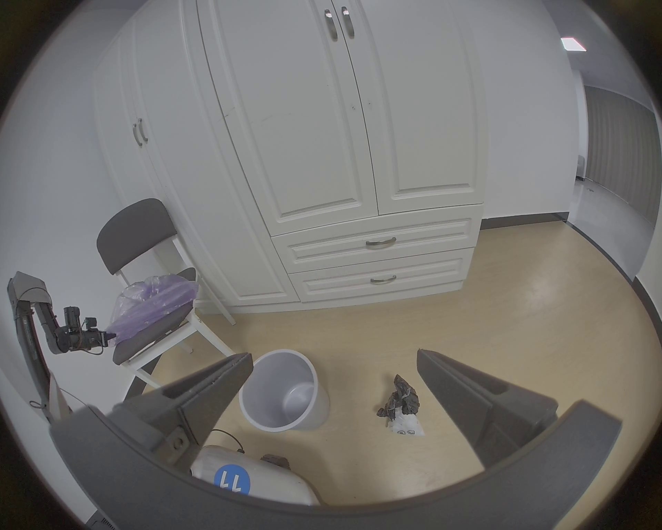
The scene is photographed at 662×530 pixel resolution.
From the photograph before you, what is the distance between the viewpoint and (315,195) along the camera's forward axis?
1.805 ft

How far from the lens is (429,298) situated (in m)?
0.790

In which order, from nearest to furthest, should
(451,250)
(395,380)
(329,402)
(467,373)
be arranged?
(467,373), (395,380), (329,402), (451,250)

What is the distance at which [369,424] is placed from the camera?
1.483ft

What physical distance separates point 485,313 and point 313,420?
0.803 m

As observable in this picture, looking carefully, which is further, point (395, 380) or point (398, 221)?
point (398, 221)

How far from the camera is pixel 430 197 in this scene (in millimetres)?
519

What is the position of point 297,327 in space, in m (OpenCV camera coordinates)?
(-0.164, 0.304, 0.844)

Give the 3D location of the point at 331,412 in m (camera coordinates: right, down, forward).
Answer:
(0.001, 0.504, 0.508)

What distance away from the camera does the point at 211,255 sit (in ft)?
2.383

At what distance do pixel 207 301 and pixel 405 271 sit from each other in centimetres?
110.8

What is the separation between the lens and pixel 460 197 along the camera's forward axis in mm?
502

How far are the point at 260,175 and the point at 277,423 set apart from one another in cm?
78.6

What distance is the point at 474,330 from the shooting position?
1.946 feet

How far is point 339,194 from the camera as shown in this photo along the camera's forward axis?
54.3 centimetres

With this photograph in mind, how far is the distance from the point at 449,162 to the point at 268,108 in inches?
22.06

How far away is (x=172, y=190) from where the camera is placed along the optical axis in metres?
0.537

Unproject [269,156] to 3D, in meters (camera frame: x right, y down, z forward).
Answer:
(-0.188, -0.333, 0.477)

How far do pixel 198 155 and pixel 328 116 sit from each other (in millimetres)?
450

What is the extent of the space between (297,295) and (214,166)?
63.5 cm

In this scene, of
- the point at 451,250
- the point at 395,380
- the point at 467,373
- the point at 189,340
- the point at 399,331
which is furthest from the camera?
the point at 189,340

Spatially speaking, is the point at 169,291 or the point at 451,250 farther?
the point at 451,250

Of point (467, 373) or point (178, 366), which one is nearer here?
point (467, 373)
